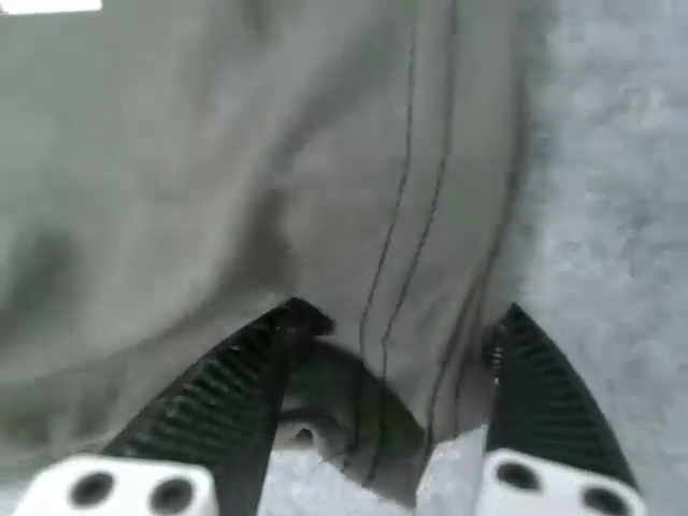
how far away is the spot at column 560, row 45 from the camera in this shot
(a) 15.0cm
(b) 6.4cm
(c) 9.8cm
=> (c) 9.8cm
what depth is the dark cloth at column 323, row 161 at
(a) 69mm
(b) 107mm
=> (b) 107mm
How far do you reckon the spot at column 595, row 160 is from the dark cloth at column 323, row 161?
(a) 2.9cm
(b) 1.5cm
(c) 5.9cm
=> (c) 5.9cm
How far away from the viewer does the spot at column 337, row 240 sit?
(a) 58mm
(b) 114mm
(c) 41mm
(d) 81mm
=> (b) 114mm
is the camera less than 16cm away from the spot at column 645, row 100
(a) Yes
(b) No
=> (a) Yes
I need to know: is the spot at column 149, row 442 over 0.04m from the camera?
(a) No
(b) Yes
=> (b) Yes
